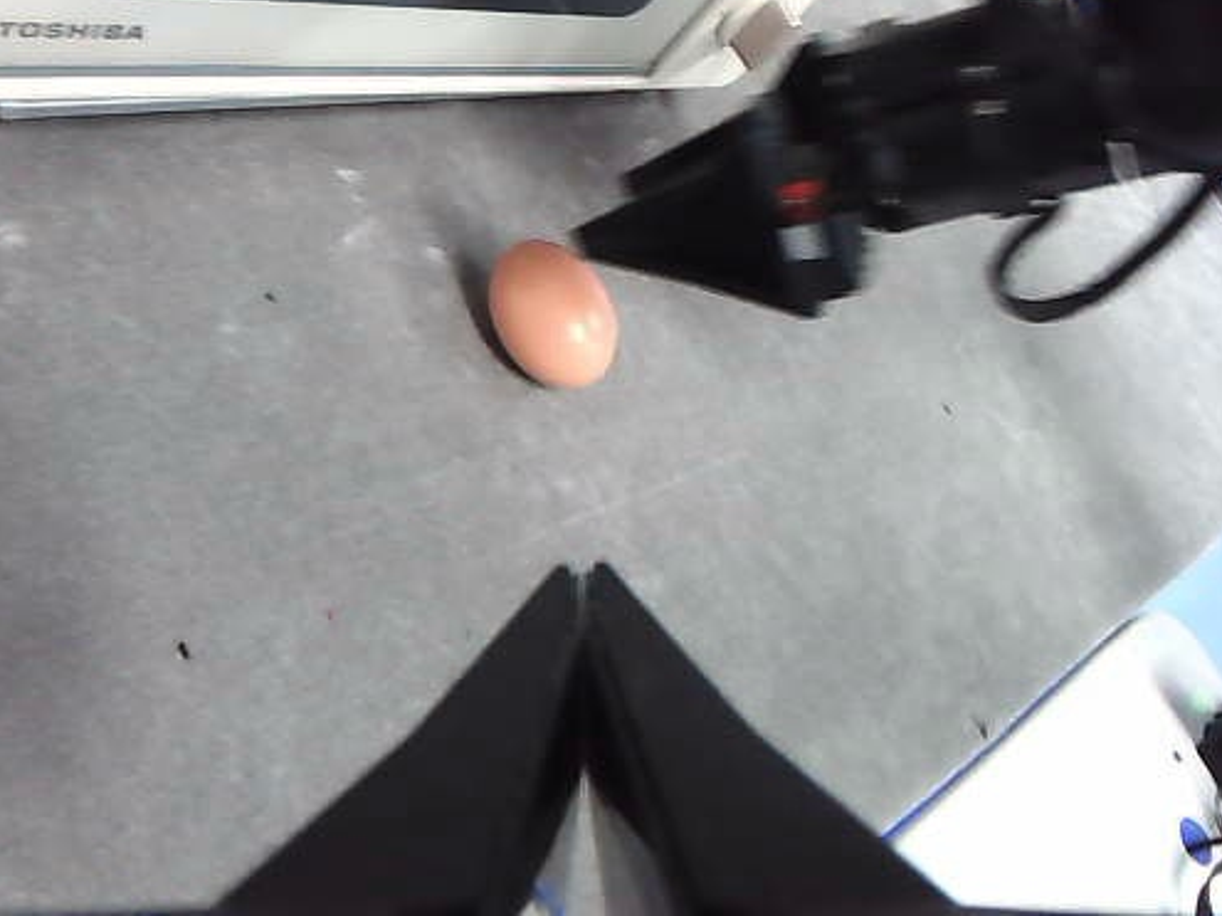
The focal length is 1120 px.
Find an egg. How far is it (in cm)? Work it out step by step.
Location: (551, 312)
Opposite edges: (518, 246), (587, 383)
Size in pixels = sqrt((587 - 518)^2 + (383 - 246)^2) = 153 px
Real size ≈ 5.7 cm
Distance from the camera = focal length * real size / size in pixels = 1120 * 5.7 / 153 = 41.7 cm
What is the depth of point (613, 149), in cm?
52.6
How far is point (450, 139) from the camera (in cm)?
46.8
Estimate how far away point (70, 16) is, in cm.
31.6
